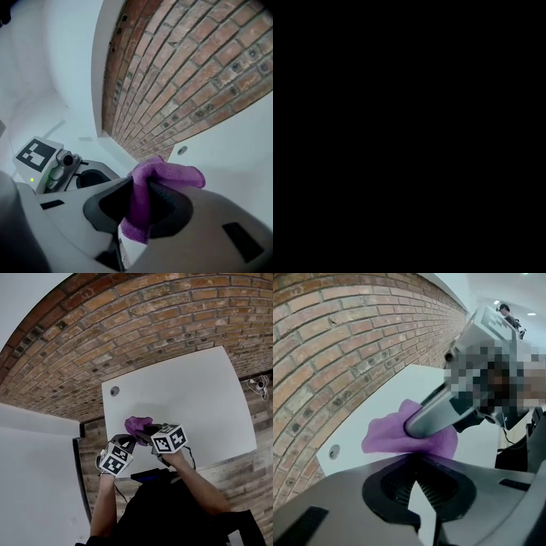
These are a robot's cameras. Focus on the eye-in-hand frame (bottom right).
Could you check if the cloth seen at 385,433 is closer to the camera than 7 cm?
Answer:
no
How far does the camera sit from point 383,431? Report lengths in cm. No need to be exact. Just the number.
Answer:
11
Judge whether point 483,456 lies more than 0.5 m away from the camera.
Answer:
no
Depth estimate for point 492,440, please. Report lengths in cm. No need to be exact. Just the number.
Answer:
25
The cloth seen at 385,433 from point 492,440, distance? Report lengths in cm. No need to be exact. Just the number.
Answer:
35
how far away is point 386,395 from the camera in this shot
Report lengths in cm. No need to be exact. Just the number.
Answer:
48
